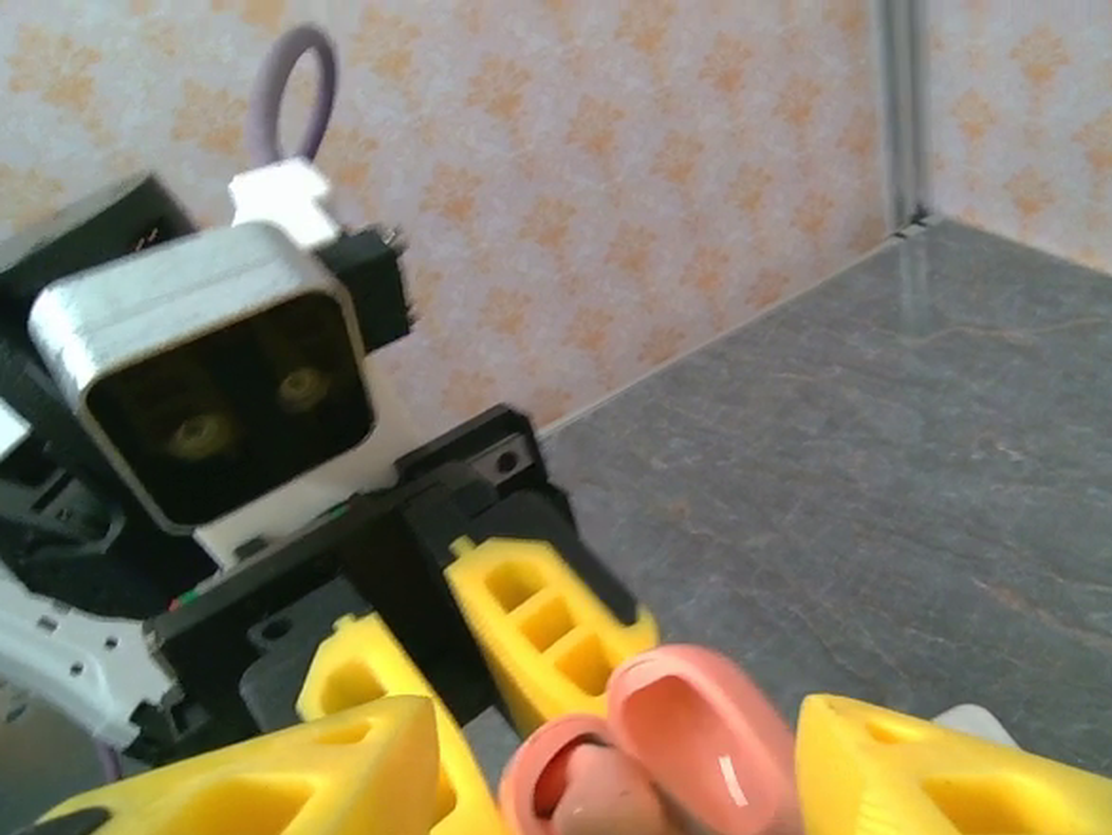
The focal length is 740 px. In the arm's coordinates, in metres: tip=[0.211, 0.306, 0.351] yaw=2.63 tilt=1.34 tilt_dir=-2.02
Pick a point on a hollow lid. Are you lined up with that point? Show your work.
Hollow lid: pixel (720, 761)
Where the gripper would land if it went straight down: (646, 778)
Error right in the picture ~ 0.010 m
Error up in the picture ~ 0.002 m
Picture right, in the arm's axes = (cos(yaw), sin(yaw)) = (cos(2.63), sin(2.63)) = (-0.872, 0.490)
Picture up, in the arm's axes = (-sin(yaw), cos(yaw)) = (-0.490, -0.872)
Move = error right * picture right + error up * picture up = 0.010 * (-0.872, 0.490) + 0.002 * (-0.490, -0.872) = (-0.010, 0.003) m
Goal = tip + move = (0.211, 0.306) + (-0.010, 0.003) = (0.201, 0.309) m
Length of the move = sqrt((-0.010)**2 + 0.003**2) = 0.010 m
Lined up (within 0.02 m)? 0.010 < 0.02, so yes
